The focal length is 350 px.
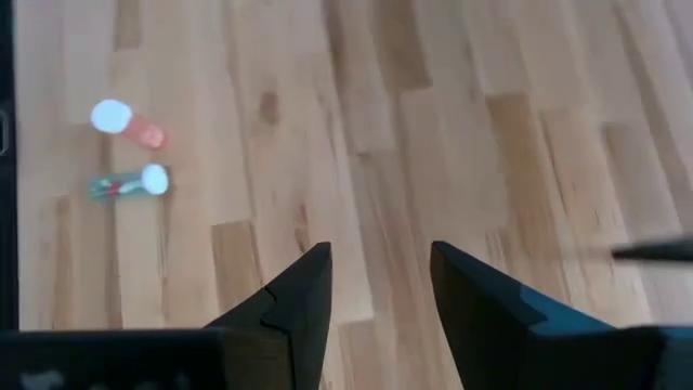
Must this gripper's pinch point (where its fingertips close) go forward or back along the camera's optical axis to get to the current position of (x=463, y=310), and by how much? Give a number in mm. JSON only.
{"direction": "back", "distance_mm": 28}

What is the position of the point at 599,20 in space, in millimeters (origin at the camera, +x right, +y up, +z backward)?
(230, 164, -324)

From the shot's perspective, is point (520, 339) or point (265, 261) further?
point (265, 261)

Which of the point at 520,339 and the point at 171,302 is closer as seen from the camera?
the point at 520,339

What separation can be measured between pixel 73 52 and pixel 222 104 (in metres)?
0.167

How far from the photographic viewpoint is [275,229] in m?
0.313

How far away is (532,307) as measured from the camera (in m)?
0.065

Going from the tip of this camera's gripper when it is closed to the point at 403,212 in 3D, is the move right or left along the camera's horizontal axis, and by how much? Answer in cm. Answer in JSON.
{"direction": "right", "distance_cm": 3.4}

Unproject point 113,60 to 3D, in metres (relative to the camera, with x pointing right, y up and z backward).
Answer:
(-0.238, 0.134, -0.344)

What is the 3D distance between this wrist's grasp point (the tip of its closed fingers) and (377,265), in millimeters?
200

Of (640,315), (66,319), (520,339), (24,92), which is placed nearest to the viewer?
(520,339)

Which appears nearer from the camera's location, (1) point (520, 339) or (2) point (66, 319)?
(1) point (520, 339)

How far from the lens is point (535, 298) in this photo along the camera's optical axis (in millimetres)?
69

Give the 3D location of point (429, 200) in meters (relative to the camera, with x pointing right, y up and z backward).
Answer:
(0.067, -0.005, -0.309)

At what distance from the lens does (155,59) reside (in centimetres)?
34.2

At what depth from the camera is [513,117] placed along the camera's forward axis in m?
0.316

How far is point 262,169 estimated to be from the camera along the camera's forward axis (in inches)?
12.64

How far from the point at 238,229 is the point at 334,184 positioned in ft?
0.310

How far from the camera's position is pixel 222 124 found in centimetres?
32.9

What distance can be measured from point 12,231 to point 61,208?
48mm

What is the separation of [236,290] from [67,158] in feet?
0.687

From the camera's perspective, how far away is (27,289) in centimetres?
31.6

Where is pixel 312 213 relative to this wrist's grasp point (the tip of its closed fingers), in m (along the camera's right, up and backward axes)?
(-0.047, 0.002, -0.204)

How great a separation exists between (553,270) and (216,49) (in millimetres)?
370

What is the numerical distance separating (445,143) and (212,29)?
252 millimetres

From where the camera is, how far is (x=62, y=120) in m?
0.337

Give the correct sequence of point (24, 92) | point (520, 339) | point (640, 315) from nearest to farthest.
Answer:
point (520, 339), point (640, 315), point (24, 92)
